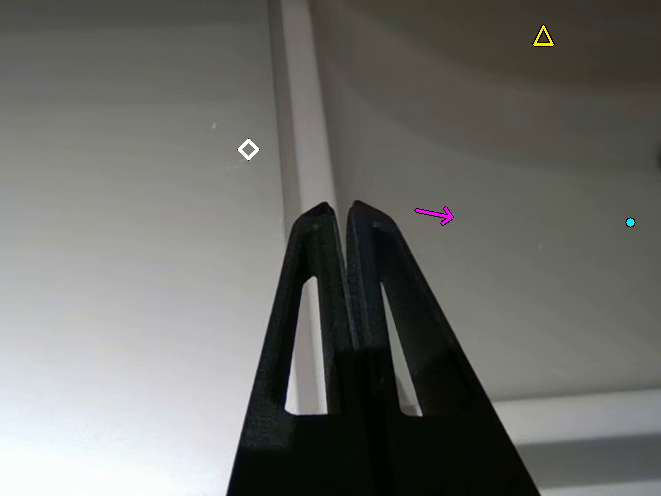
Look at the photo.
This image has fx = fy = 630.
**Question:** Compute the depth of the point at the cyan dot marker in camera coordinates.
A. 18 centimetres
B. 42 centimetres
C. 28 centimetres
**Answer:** B. 42 centimetres

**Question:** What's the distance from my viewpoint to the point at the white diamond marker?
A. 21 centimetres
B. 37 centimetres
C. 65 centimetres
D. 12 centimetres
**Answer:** B. 37 centimetres

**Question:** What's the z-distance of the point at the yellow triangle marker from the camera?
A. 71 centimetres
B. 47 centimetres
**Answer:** B. 47 centimetres

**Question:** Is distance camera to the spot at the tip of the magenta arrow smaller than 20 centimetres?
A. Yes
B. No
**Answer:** B. No

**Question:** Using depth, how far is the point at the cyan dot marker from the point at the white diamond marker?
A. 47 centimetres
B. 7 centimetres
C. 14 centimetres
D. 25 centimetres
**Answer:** D. 25 centimetres

